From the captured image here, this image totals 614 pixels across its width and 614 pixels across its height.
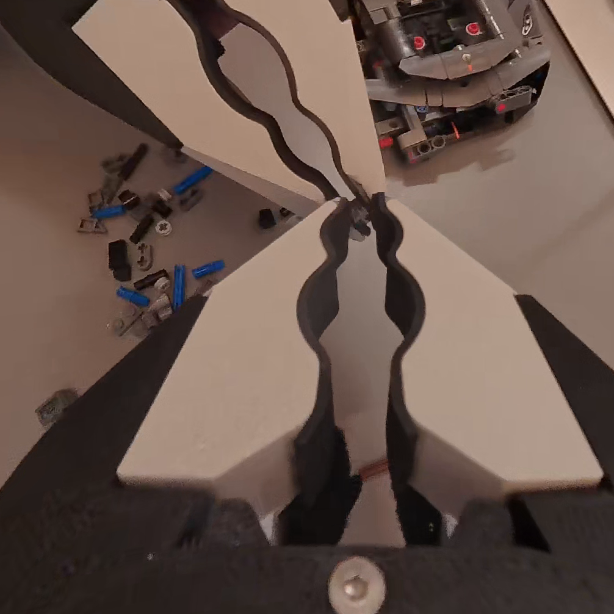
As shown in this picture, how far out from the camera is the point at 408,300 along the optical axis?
99 mm

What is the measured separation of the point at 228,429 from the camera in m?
0.074

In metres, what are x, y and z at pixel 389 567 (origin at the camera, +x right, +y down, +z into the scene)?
(0.009, 0.027, 0.054)

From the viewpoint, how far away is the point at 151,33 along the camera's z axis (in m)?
0.131

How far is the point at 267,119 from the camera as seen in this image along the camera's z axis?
14.6 cm

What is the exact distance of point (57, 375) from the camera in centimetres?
25.5

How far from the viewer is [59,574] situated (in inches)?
2.42

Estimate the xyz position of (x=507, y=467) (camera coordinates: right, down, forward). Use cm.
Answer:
(2.7, 2.1, 6.5)

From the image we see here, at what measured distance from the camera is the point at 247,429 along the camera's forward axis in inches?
2.89

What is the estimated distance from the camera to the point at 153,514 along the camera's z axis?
6.6cm

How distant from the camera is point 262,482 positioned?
71mm
